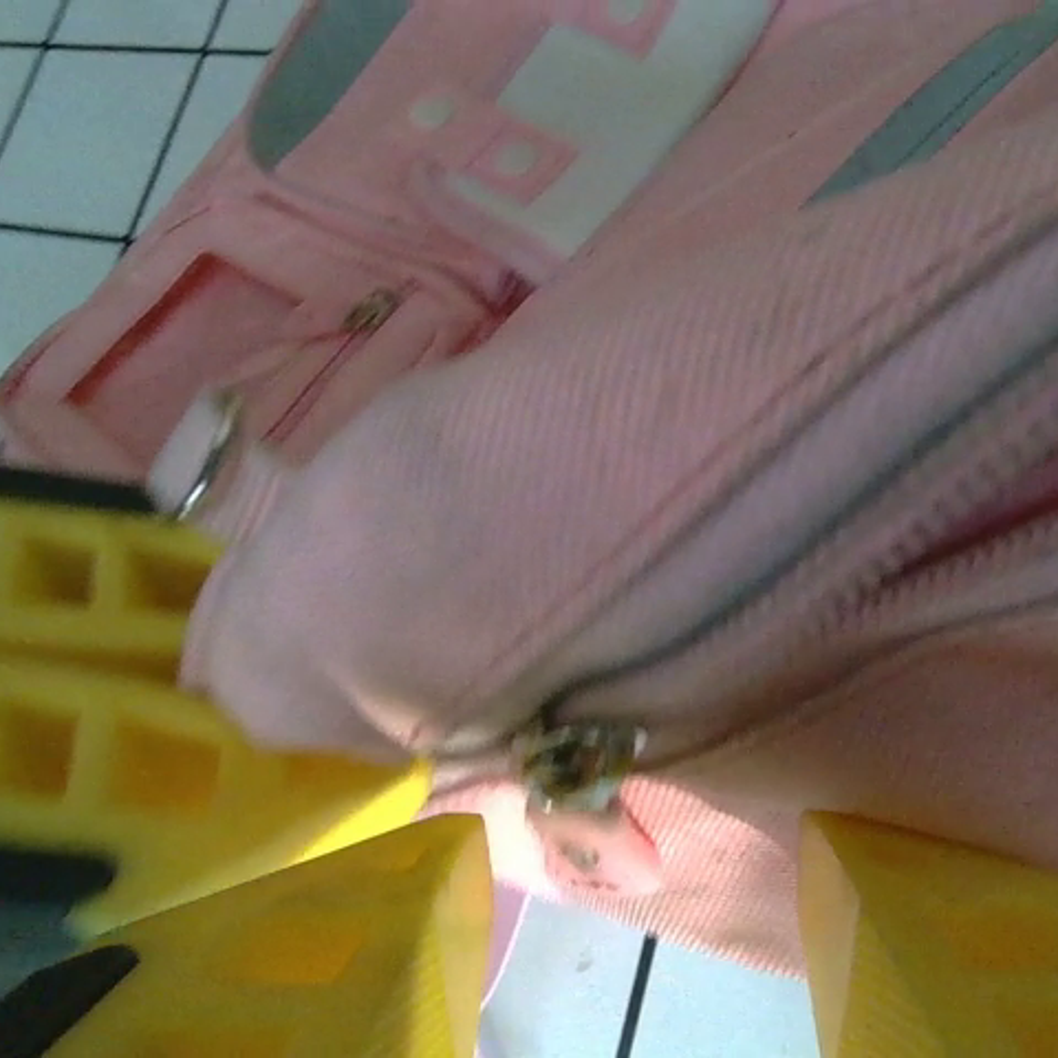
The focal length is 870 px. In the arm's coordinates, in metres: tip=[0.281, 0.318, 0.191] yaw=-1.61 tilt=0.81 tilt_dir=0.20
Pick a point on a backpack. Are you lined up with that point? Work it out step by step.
Backpack: pixel (893, 501)
Spot straight below the gripper: (645, 858)
Error right in the picture ≈ 0.027 m
Error up in the picture ≈ 0.025 m
Picture right, in the arm's axes = (cos(yaw), sin(yaw)) = (cos(-1.61), sin(-1.61)) = (-0.039, -0.999)
Picture up, in the arm's axes = (-sin(yaw), cos(yaw)) = (0.999, -0.039)
Move = error right × picture right + error up × picture up = 0.027 × (-0.039, -0.999) + 0.025 × (0.999, -0.039) = (0.024, -0.028) m
Goal = tip + move = (0.281, 0.318) + (0.024, -0.028) = (0.305, 0.290) m
Distance to move = √(0.024² + (-0.028)²) = 0.037 m
Lined up (within 0.02 m)? 0.037 ≥ 0.02, so no
